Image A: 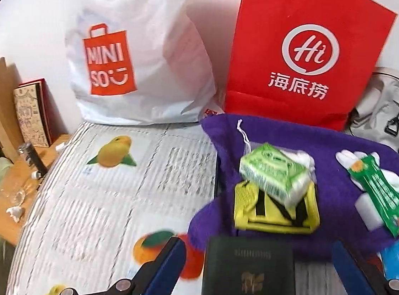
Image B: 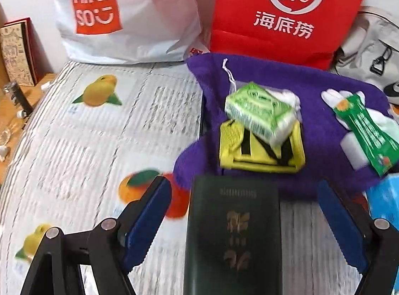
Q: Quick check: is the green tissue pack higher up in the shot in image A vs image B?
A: no
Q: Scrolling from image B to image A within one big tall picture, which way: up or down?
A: up
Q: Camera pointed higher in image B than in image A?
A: no
